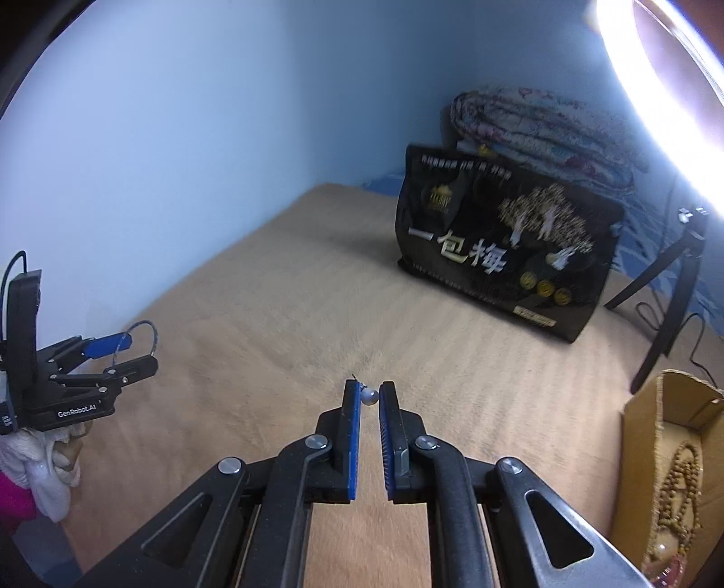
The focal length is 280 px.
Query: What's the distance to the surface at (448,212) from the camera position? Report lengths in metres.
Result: 0.269 metres
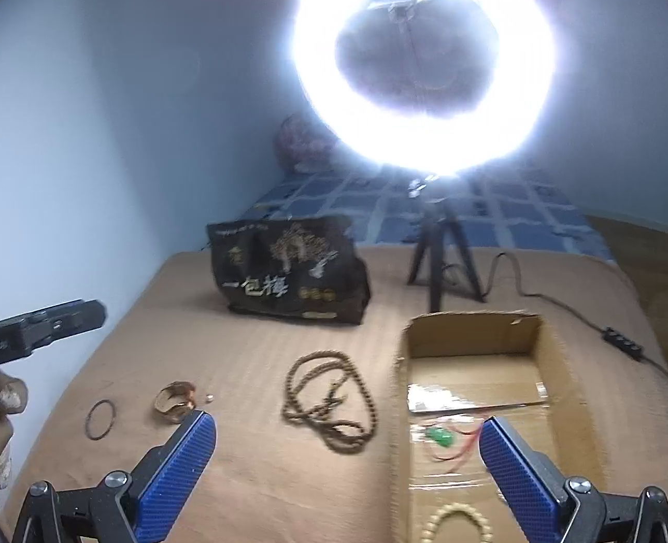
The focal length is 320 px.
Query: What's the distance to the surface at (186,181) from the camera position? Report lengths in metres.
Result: 0.764 metres
